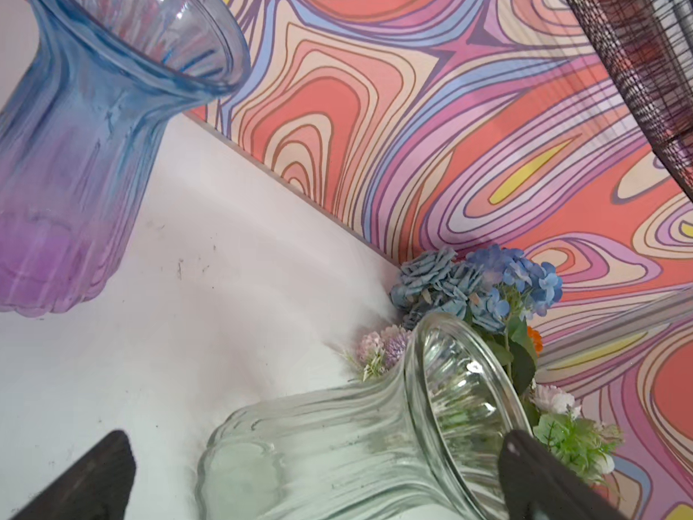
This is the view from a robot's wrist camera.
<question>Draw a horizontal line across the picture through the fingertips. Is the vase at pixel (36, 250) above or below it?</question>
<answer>Above.</answer>
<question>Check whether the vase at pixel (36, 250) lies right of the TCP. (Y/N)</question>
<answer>N.</answer>
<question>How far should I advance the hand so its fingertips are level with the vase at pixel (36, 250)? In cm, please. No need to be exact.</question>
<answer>Approx. 13 centimeters.</answer>
